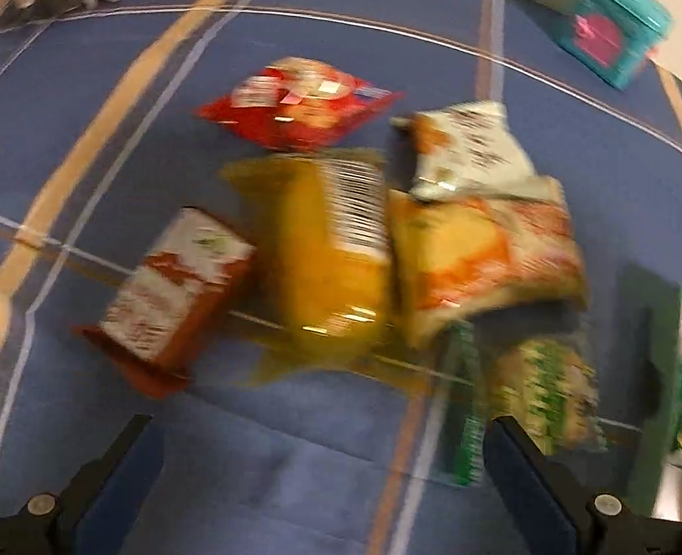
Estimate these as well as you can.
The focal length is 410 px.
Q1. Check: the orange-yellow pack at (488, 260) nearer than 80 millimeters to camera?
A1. No

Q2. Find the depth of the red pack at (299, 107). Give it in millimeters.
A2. 175 millimeters

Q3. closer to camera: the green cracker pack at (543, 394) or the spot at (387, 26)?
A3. The green cracker pack at (543, 394)

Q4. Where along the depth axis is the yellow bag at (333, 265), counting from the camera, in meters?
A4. 0.14 meters

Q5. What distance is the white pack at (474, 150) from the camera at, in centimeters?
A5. 18 centimeters

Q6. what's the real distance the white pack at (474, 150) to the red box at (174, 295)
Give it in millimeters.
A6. 149 millimeters

